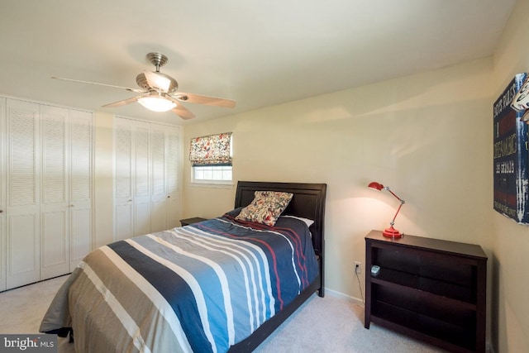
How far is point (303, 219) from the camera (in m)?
2.66
